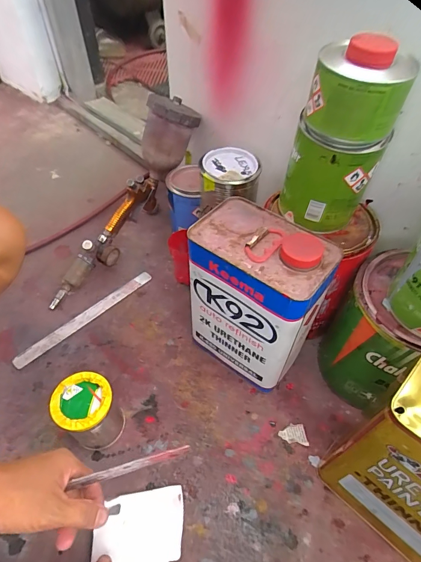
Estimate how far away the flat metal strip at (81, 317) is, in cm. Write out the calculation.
Edge pixels: (13, 366), (150, 275)
True size ≈ 30.8 cm
Apparent size = √((150 - 13)² + (366 - 275)²) = 164 px
Focal length ≈ 340 px
Depth = focal length × true size / apparent size = 340 × 30.8 / 164 = 63.9 cm
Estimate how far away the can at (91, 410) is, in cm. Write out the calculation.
Edge pixels: (86, 370), (86, 449)
True size ≈ 11.1 cm
Apparent size = 449 - 370 = 79 px
Depth = focal length × true size / apparent size = 340 × 11.1 / 79 = 47.8 cm
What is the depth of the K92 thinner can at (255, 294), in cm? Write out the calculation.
Edge pixels: (285, 218), (216, 358)
True size ≈ 22.6 cm
Apparent size = √((285 - 216)² + (358 - 218)²) = 156 px
Depth = focal length × true size / apparent size = 340 × 22.6 / 156 = 49.3 cm
